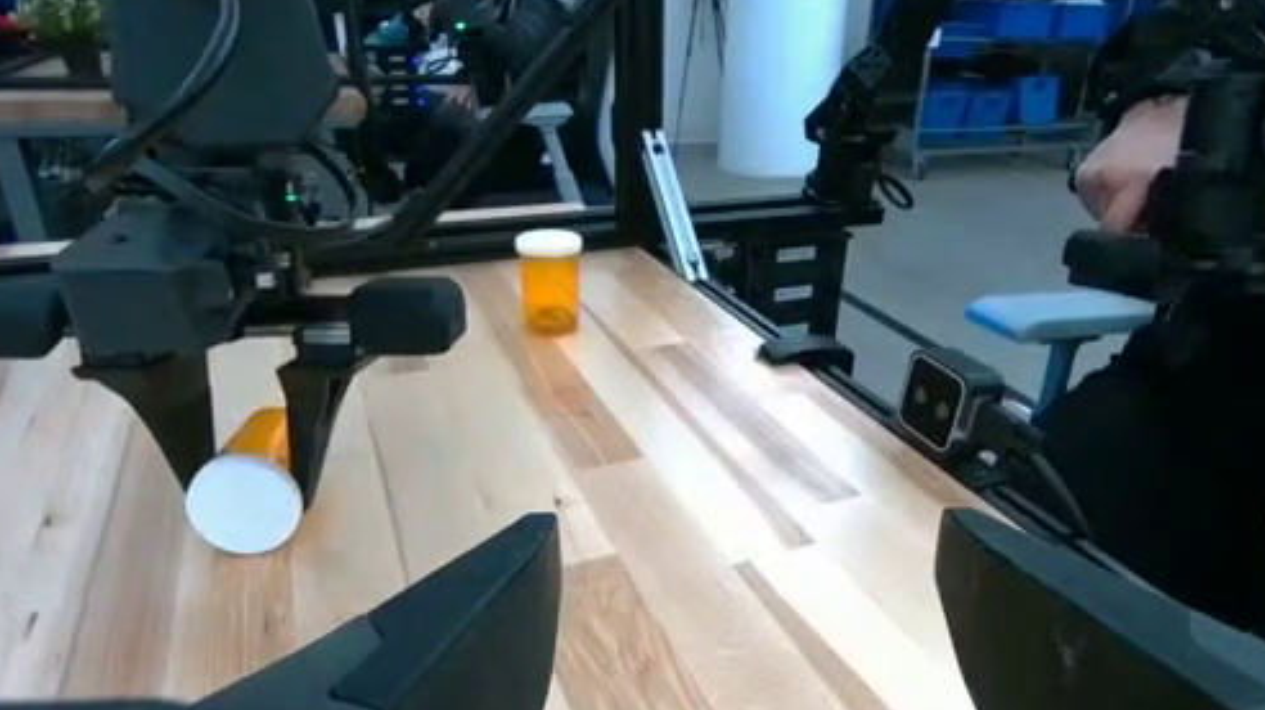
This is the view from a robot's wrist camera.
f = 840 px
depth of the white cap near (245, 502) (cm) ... 36
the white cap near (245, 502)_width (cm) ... 5
